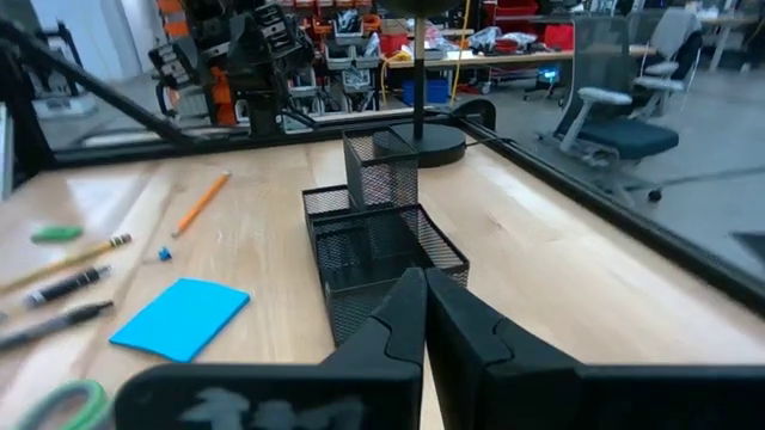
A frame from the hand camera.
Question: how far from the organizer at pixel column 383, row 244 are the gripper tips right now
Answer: About 0.260 m from the organizer at pixel column 383, row 244.

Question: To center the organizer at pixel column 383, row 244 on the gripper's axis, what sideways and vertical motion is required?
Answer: It's 0.012 m to the left and 0.099 m down in the gripper's frame.

